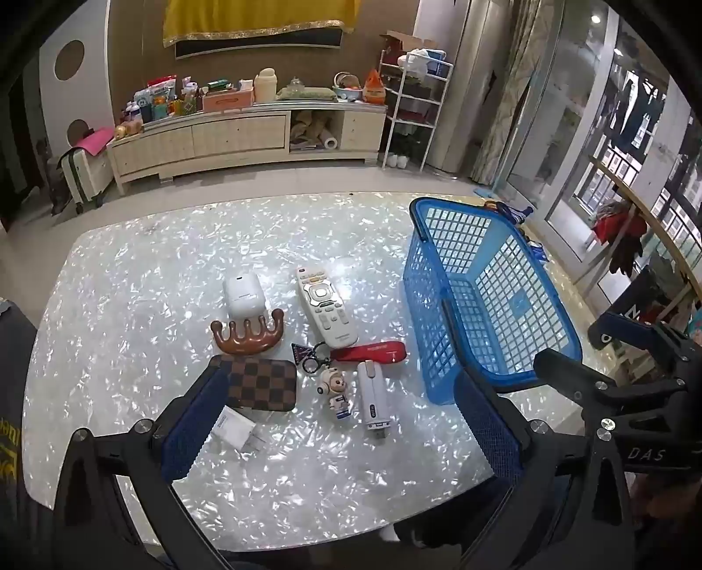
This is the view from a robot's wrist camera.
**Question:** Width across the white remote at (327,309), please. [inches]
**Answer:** 1.8 in

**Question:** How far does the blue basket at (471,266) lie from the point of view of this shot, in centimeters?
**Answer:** 42.1 cm

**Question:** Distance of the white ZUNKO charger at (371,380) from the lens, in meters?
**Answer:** 0.301 m

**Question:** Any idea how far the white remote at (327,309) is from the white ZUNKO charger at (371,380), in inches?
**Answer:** 4.1 in

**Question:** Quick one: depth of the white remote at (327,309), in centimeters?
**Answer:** 34.1 cm

